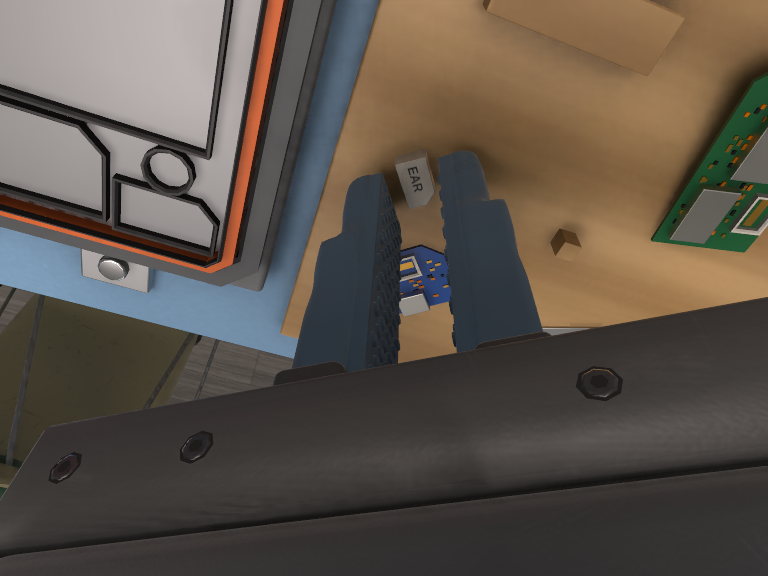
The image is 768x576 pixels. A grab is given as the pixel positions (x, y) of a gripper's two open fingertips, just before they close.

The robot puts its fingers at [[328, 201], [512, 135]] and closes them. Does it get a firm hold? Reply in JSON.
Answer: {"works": true}

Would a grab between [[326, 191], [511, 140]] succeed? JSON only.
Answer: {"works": true}

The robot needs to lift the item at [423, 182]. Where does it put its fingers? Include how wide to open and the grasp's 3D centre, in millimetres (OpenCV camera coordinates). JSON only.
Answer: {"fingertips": [[366, 186], [469, 160]], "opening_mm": 32, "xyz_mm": [10, -34, 156]}

